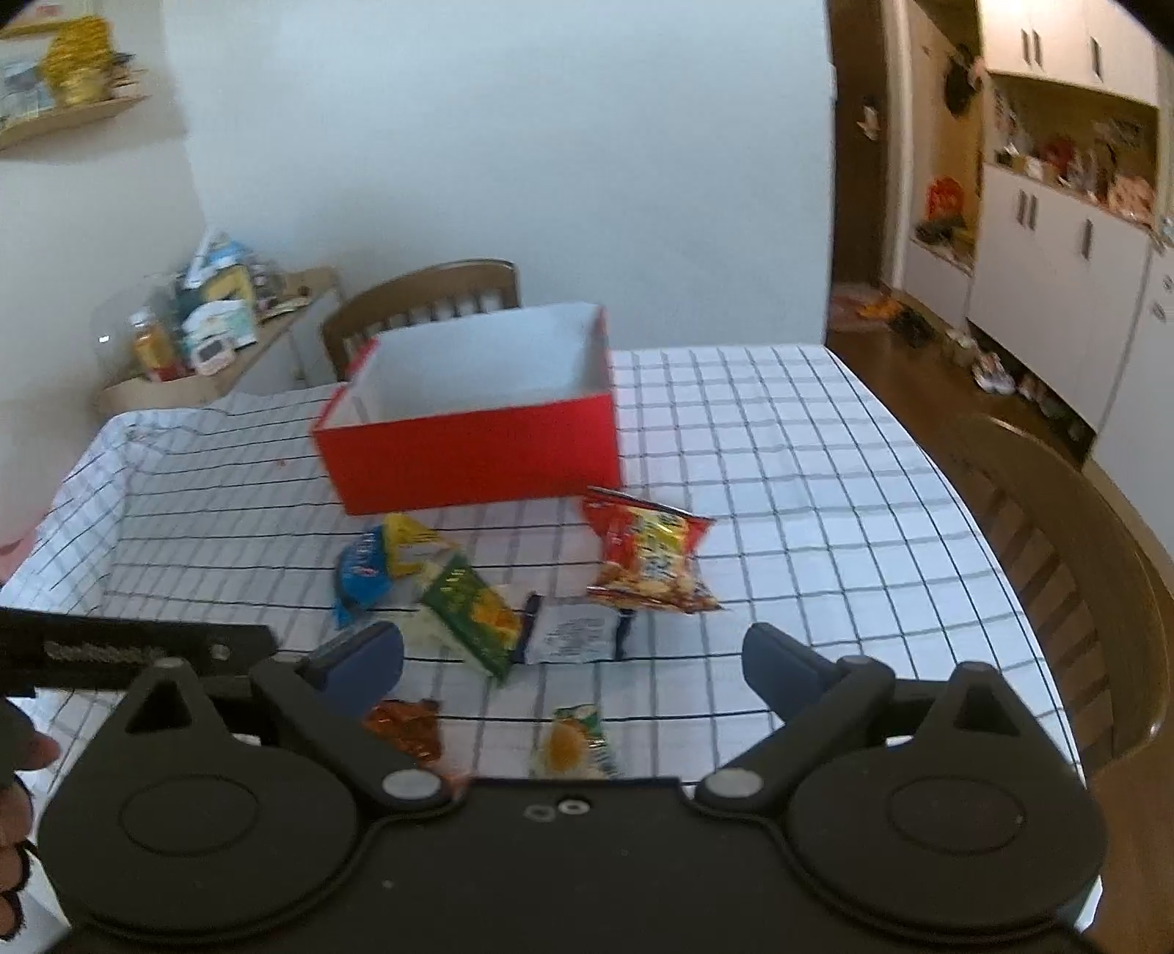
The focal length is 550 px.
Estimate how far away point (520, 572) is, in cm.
44.7
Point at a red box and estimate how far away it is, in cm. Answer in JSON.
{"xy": [523, 412], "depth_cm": 43.9}
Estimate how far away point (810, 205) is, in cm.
113.2
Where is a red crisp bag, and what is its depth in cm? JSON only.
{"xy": [650, 541], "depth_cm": 37.4}
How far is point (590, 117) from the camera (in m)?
1.010
